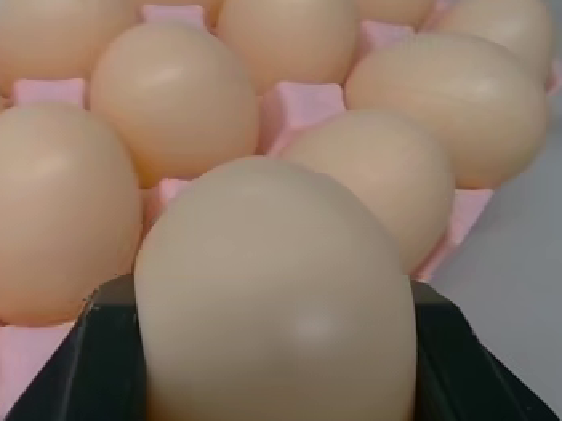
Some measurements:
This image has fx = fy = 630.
Q1. How far does the point at [298, 2] sit from the point at [495, 69]?
A: 51 mm
B: 107 mm
C: 25 mm
A1. A

Q2. Along the viewing direction, how far away is the point at [359, 216]?
A: 33 mm
B: 51 mm
C: 80 mm
A2. C

Q3. At what distance from the camera does the point at [298, 2] appear?
A: 358 mm
B: 168 mm
C: 79 mm
A3. B

Q4. camera to the point at [263, 200] longer than camera to the point at [47, 167]?
A: Yes
B: No
A4. B

Q5. Distance from camera: which is greater, the point at [498, 20] or the point at [425, 231]?
A: the point at [498, 20]
B: the point at [425, 231]
A5. A

Q6. Please report the distance between the lens and the point at [495, 69].
A: 311 mm
B: 154 mm
C: 631 mm
A6. B

Q7. How far would I have to move to get from the point at [263, 200] to the point at [47, 167] in a straight line?
A: 52 mm
B: 25 mm
C: 12 mm
A7. A

